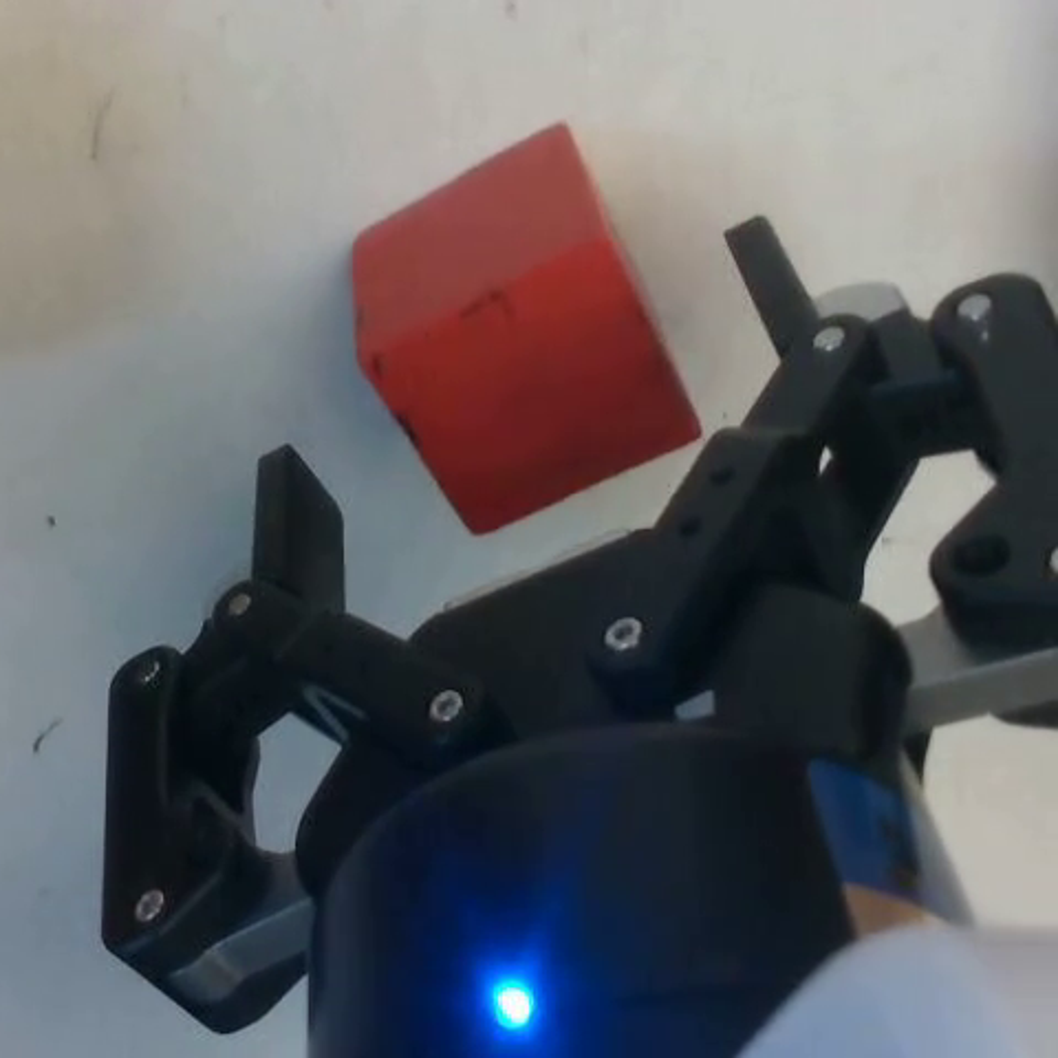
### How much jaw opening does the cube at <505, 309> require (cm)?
4.8 centimetres.

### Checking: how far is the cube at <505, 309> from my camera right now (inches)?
9.1 inches.

